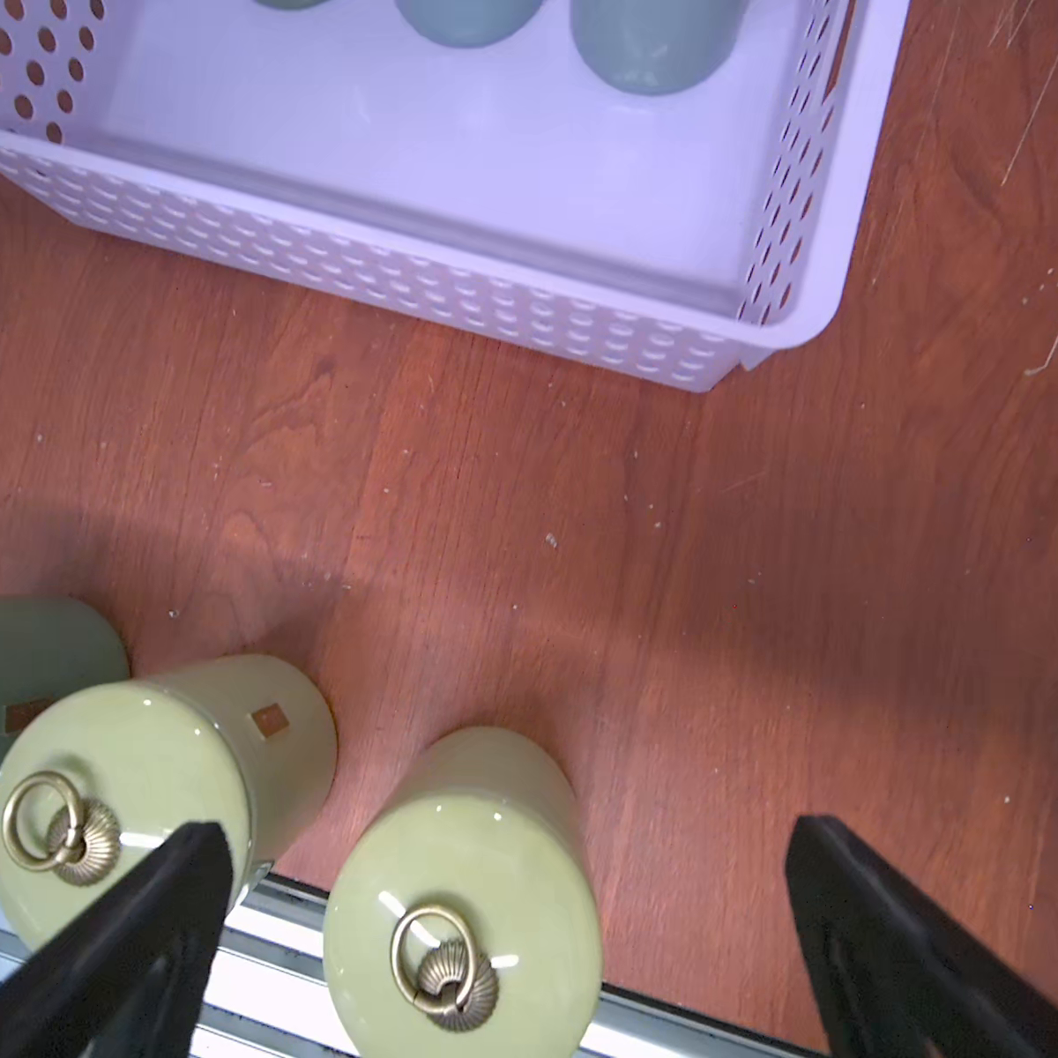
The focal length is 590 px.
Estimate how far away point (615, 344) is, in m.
0.23
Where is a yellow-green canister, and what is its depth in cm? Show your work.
Position in the image: (471, 914)
Edge pixels: (331, 892), (592, 892)
Size in pixels = 592 - 331 = 261 px
Real size ≈ 6.9 cm
Distance from the camera = focal length · real size / size in pixels = 590 · 6.9 / 261 = 15.6 cm
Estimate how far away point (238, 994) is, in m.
0.24
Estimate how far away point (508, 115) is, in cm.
27.6
